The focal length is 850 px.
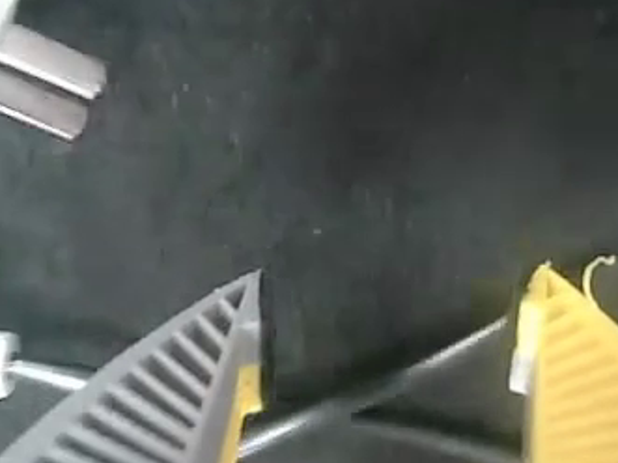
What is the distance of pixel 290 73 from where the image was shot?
0.440ft

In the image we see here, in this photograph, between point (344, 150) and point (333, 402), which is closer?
point (344, 150)

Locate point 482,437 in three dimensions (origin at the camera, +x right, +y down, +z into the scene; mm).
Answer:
(33, 40, 165)

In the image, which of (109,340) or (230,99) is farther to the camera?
(109,340)

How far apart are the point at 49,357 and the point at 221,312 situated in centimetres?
5.5

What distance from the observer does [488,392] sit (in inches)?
6.32

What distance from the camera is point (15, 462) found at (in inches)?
3.65

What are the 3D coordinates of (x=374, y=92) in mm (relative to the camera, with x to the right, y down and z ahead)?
(10, -22, 135)

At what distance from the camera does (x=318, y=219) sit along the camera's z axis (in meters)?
0.146

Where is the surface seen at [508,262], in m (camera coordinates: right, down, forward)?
(0.035, 0.005, 0.148)

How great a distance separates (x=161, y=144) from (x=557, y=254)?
7.0cm

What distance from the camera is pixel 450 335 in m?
0.155

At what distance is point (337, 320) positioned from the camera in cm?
15.5

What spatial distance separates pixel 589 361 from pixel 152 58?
7.9 cm

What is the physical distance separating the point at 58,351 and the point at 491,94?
9.0cm

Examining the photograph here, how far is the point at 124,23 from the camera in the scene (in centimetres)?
13.2

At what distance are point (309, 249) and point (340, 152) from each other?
1.9 centimetres

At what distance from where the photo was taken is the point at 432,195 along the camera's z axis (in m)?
0.143

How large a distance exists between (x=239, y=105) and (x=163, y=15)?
0.060 feet

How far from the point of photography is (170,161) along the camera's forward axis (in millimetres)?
142

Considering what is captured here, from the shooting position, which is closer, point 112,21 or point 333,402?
point 112,21
